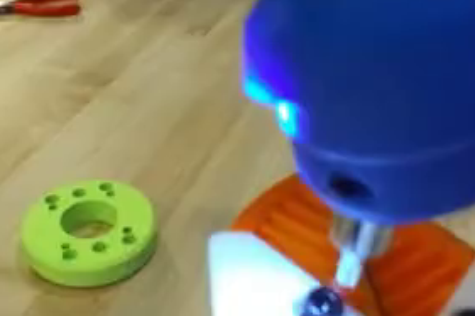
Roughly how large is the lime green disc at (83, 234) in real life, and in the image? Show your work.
Actual size: about 8.5 cm
Endpoints: (22, 234), (154, 234)
Apparent size = 154 - 22 = 132 px
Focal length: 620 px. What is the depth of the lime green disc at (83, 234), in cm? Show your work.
Distance from the camera = focal length * actual size / apparent size = 620 * 8.5 / 132 = 39.9 cm
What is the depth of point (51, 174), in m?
0.48
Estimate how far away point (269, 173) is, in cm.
47.7
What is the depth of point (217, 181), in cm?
47.0
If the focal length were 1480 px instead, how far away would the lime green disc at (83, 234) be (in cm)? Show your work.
Distance from the camera = focal length * actual size / apparent size = 1480 * 8.5 / 132 = 95.3 cm
